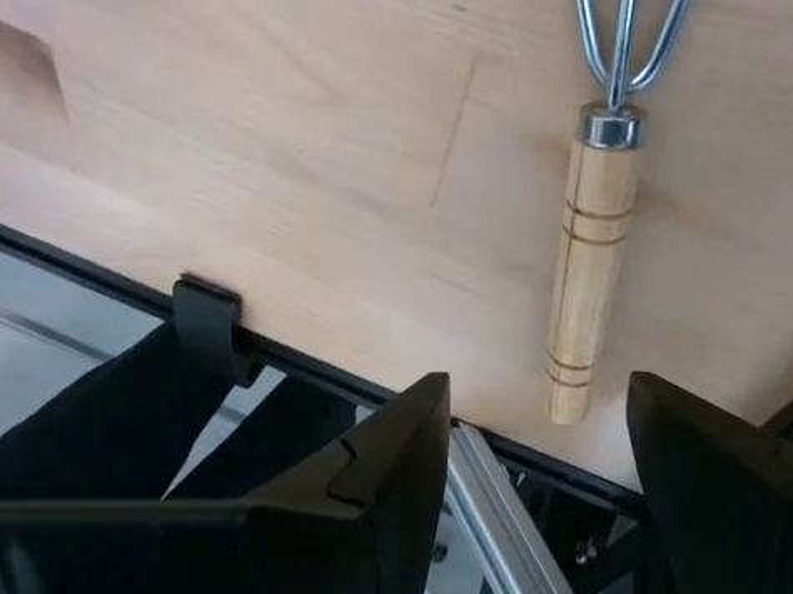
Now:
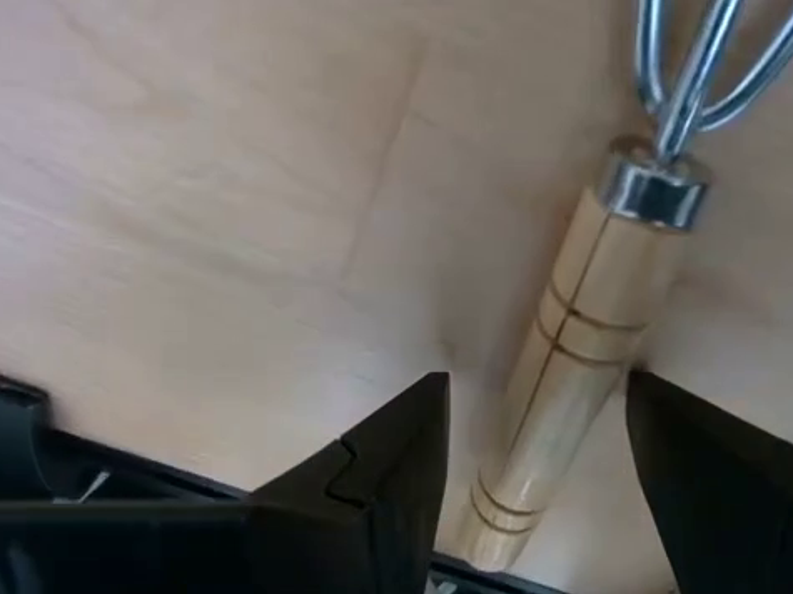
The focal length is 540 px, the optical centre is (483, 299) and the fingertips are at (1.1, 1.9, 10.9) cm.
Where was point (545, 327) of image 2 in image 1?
[565, 226]
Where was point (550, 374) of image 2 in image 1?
[572, 258]
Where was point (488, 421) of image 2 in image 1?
[544, 312]
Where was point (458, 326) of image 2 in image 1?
[515, 244]
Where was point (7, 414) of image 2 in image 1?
[217, 311]
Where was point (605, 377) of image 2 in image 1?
[607, 253]
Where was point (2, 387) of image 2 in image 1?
[214, 292]
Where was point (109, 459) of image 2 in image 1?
[272, 354]
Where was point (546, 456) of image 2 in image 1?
[585, 321]
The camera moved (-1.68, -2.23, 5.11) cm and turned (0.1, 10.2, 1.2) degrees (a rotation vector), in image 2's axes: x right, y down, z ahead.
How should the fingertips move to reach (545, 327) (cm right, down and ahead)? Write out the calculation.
Same point in image 1: (565, 226)
Lens distortion: small
With the camera's turn undone = (565, 226) rotated by (-0.1, -10.2, -1.2) degrees = (467, 227)
Parallax in y = 227 - 327 = -100 px
Pixels from centre = 227 - 299 = -72 px
Depth = (focal length * move down - pixels from centre * move ahead) / parallax = (540 * (-2.23) - (-72) * 5.11) / (-100) = (-1204.2 - (-367.92)) / (-100) = -836.28 / (-100) = 8.4 cm
Right of the camera = (x - centre x) * depth / focal length = (545 - 483) * 8.4 / 540 = 1.0 cm
Down from the camera = (y - centre y) * depth / focal length = (327 - 299) * 8.4 / 540 = 0.4 cm
From the fingertips = (right, down, depth) - fingertips = (1.0, 0.4, 8.4) - (1.1, 1.9, 10.9) = (-0.1, -1.5, -2.5) cm
Between the fingers? no
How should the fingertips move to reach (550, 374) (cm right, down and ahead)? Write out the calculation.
Same point in image 1: (572, 258)
Lens distortion: small
With the camera's turn undone = (572, 258) rotated by (-0.1, -10.2, -1.2) degrees = (474, 259)
Parallax in y = 259 - 374 = -115 px
Pixels from centre = 259 - 299 = -40 px
Depth = (focal length * move down - pixels from centre * move ahead) / parallax = (540 * (-2.23) - (-40) * 5.11) / (-115) = (-1204.2 - (-204.4)) / (-115) = -999.8 / (-115) = 8.7 cm
Right of the camera = (x - centre x) * depth / focal length = (550 - 483) * 8.7 / 540 = 1.1 cm
Down from the camera = (y - centre y) * depth / focal length = (374 - 299) * 8.7 / 540 = 1.2 cm
From the fingertips = (right, down, depth) - fingertips = (1.1, 1.2, 8.7) - (1.1, 1.9, 10.9) = (0.0, -0.7, -2.2) cm
Between the fingers? maybe
